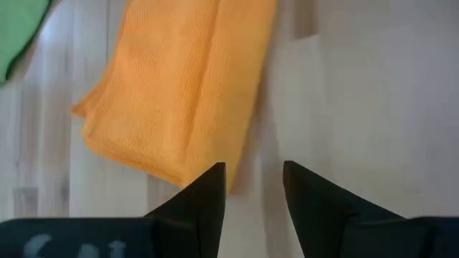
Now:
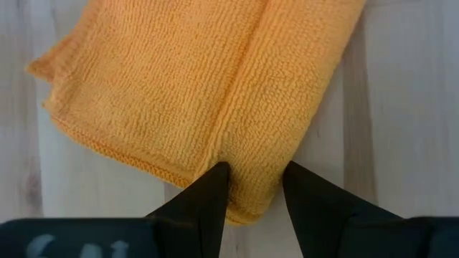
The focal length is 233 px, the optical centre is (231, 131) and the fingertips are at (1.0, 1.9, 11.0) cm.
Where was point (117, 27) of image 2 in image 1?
[124, 79]
